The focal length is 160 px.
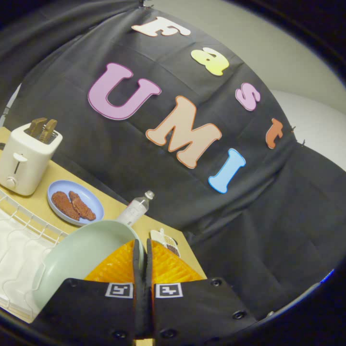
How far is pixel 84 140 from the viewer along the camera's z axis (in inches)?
27.08

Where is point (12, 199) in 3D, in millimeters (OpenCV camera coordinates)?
(-311, 58, 182)

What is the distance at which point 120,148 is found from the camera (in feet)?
2.487

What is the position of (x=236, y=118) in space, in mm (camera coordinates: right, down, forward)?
(436, -410, 922)

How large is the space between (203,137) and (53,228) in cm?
85.1

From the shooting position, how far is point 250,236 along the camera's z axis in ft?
3.194

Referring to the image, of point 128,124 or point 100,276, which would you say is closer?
point 100,276

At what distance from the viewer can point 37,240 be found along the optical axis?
20.9 cm

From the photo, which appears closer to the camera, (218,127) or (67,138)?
(67,138)

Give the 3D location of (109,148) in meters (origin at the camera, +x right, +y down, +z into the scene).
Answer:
(-0.320, -0.145, 0.741)

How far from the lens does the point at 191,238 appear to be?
1024mm

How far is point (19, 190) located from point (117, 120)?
58.7cm

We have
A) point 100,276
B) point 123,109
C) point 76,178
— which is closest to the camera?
point 100,276

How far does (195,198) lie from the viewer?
95.9 centimetres

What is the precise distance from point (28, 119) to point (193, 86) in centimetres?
95.8

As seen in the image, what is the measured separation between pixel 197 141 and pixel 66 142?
0.709m

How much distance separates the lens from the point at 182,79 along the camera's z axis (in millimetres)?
746

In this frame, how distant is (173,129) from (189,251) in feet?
2.395

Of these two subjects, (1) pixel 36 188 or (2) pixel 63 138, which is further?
(2) pixel 63 138

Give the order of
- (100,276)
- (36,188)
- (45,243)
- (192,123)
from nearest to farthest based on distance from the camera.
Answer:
(100,276) < (45,243) < (36,188) < (192,123)

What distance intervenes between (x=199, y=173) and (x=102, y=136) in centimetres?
59.3

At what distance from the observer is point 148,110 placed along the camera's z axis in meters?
0.744

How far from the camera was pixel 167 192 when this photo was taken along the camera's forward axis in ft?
2.940
